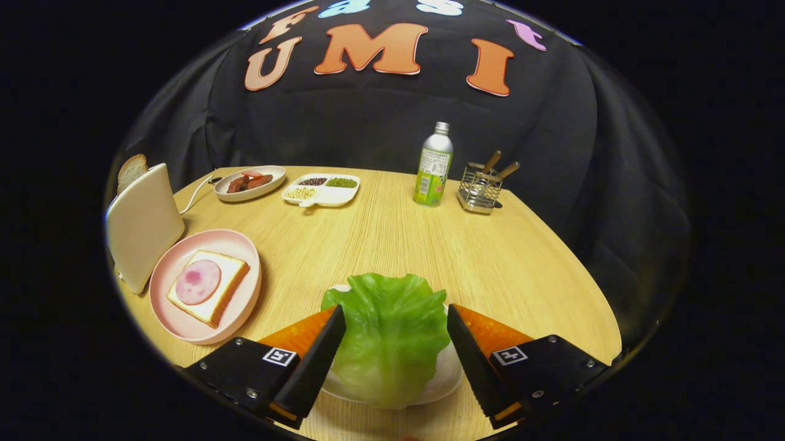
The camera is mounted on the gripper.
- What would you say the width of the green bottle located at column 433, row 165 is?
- Approximately 6.2 cm
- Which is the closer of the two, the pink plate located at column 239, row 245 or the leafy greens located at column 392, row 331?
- The leafy greens
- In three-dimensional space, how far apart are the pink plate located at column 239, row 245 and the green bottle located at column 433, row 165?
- Approximately 38.0 cm
